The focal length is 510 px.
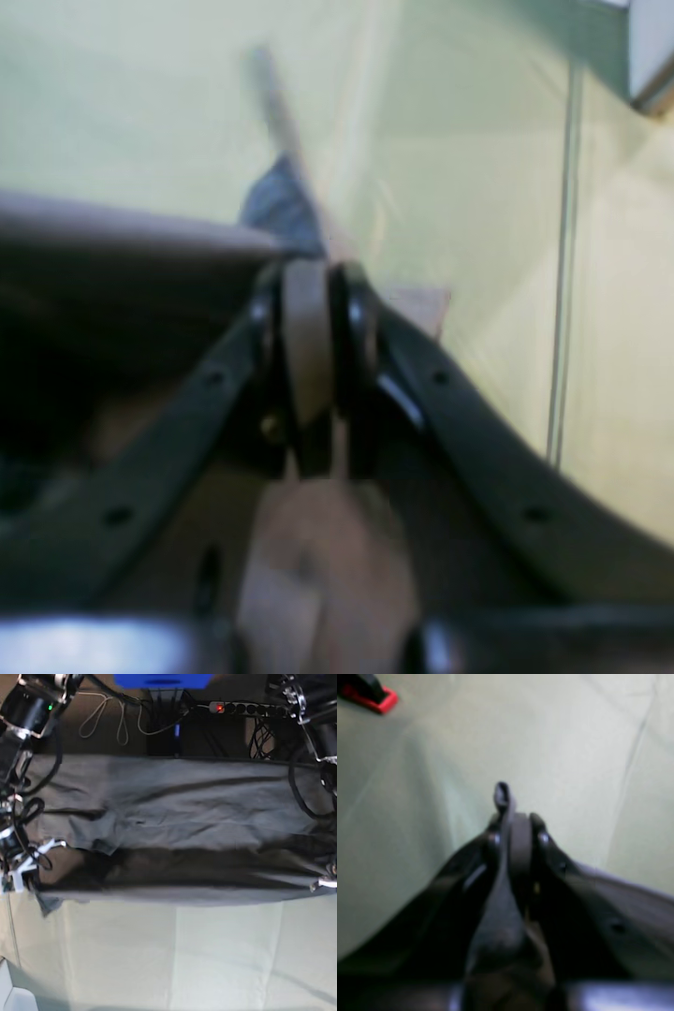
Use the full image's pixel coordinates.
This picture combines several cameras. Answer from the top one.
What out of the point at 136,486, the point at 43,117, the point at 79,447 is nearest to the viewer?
the point at 136,486

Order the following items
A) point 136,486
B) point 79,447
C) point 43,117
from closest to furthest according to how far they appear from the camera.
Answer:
point 136,486
point 79,447
point 43,117

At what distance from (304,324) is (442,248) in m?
0.195

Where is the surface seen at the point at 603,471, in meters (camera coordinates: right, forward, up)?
(0.125, 0.241, -0.063)

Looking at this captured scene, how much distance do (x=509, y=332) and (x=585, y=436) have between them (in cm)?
6.0

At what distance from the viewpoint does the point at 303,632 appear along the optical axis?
0.183 m

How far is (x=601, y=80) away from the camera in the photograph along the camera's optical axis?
34.1cm

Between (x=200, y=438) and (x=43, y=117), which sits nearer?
(x=200, y=438)

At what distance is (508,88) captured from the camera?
0.325m

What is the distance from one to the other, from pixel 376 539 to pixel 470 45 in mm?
309

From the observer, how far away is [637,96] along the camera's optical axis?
0.333m

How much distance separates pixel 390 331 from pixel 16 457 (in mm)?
173

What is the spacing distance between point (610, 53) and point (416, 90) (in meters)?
0.153

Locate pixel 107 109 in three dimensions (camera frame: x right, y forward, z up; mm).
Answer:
(-122, 271, 121)

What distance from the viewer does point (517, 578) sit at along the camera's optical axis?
5.4 cm

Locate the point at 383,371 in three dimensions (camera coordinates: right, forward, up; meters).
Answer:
(0.008, 0.089, -0.006)

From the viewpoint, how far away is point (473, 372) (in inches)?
9.80

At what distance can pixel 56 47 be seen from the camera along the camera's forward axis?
28.2 cm

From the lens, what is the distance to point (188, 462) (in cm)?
6.5

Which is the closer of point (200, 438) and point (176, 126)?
point (200, 438)

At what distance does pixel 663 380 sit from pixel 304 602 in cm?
20.9

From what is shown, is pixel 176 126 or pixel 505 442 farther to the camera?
pixel 176 126

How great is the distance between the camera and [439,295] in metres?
0.262
